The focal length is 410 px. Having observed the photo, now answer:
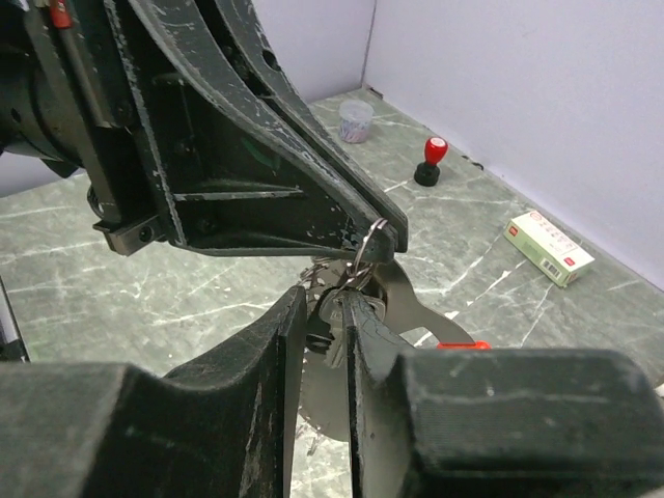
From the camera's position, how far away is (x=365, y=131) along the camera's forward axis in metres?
0.731

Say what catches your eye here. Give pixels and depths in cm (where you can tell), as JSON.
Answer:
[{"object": "flat silver tag", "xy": [410, 301], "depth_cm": 16.0}, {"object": "thin wire keyring", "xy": [365, 241]}, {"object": "keys", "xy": [333, 312], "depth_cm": 15.5}]

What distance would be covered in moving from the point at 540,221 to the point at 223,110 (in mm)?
577

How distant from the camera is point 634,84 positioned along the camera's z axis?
1.729ft

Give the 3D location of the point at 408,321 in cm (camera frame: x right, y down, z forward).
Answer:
(2.7, 3.0, 16.4)

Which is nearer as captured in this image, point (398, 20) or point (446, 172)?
point (446, 172)

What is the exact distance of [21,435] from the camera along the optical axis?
0.030 m

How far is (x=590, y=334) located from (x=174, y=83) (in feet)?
1.850

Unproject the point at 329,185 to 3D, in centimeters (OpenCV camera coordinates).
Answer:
(-0.3, -2.0, 13.4)

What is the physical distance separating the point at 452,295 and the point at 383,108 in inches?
18.27

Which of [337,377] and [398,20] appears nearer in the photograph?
[337,377]

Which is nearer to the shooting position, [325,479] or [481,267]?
[325,479]

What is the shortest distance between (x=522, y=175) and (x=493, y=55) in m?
0.206

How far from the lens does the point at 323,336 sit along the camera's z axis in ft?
0.522

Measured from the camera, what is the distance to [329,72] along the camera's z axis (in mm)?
840

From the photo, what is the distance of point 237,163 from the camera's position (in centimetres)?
14.6

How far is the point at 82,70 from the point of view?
0.400 feet

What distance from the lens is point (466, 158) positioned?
0.772 m
